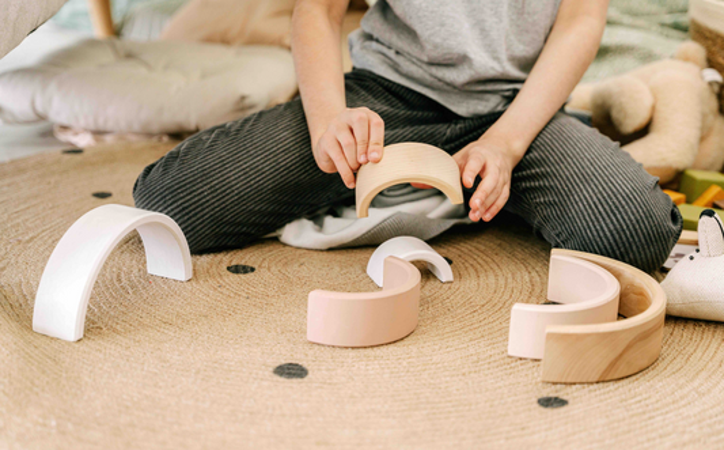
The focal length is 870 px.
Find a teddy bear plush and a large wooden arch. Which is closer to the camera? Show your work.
Teddy bear plush: at (660, 113), depth ≈ 127.5 cm
Large wooden arch: at (611, 336), depth ≈ 74.0 cm
Compare the depths: 74.0 < 127.5
Closer: large wooden arch
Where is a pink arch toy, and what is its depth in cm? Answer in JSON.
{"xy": [367, 310], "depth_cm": 78.4}
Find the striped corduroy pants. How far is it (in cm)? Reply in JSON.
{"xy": [292, 185], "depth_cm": 104.0}
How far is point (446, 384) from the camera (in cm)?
75.6
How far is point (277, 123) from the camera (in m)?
1.064
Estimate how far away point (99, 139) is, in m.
1.475
